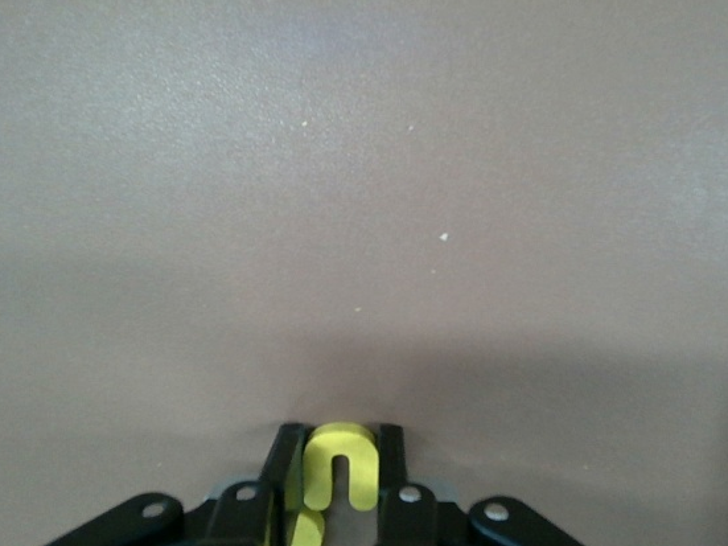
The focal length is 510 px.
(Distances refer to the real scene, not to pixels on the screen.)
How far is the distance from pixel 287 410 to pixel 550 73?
129mm

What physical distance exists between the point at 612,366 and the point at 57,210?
0.177 meters

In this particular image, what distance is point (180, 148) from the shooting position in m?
0.156

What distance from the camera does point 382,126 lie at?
6.02 inches

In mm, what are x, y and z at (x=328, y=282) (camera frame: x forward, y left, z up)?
(156, 11, -3)

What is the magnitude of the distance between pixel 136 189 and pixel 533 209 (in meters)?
0.121

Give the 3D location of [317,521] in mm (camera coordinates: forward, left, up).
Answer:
(153, 14, -74)

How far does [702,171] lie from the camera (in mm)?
149

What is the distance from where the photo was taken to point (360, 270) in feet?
0.510

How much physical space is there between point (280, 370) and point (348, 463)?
3.5cm

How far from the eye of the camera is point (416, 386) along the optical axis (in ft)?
0.514

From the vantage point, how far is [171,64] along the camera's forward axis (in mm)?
155

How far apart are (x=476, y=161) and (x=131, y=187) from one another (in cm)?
10.5

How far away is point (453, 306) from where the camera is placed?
155mm

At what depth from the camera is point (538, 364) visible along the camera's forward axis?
0.155 metres

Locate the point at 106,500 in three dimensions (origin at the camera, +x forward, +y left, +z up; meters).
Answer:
(0.163, 0.082, -0.072)

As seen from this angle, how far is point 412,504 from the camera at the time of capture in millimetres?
114
